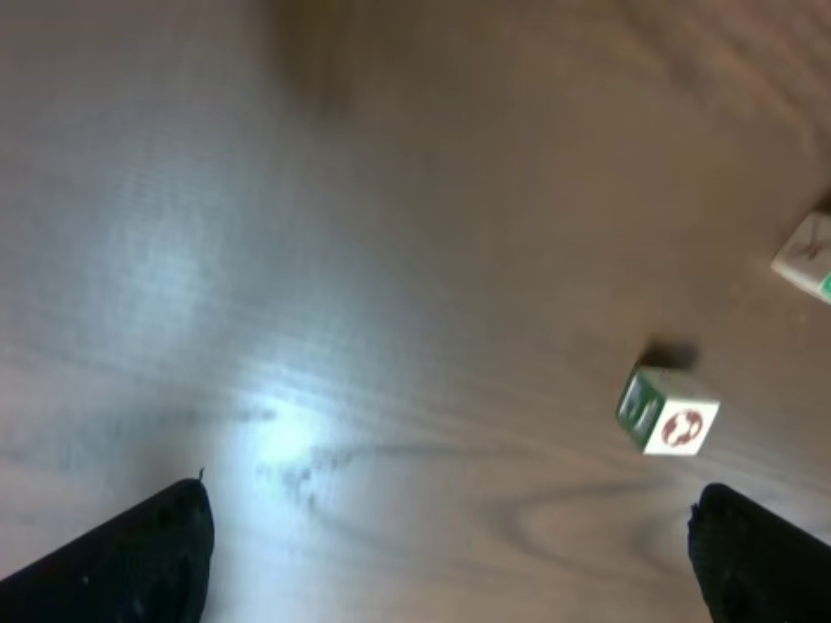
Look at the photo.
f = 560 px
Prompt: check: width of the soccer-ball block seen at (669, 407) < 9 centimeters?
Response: yes

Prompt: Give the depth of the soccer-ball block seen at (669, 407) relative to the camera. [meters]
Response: approximately 0.249 meters

